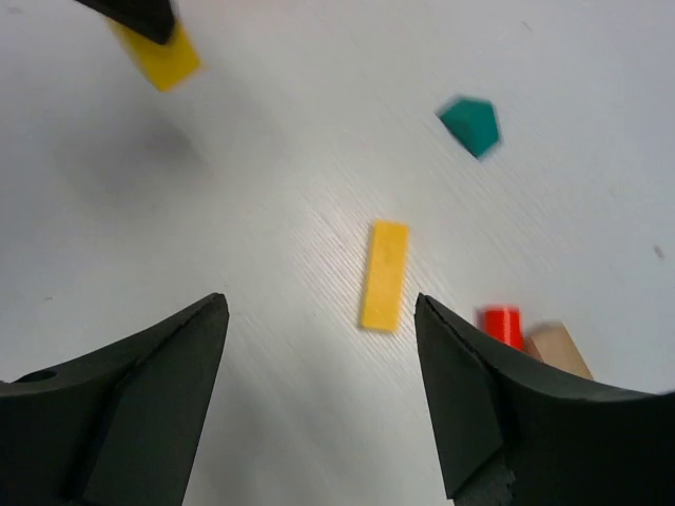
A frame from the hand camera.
Operator: If the photo were flipped horizontally, which side would the red cylinder at x=500, y=320 be on, left or right?
Robot: left
Operator: If the robot's leftward approach in the camera view was meant to end in line with the red cylinder at x=500, y=320, which error did it make, stopped short or overshot?
Robot: overshot
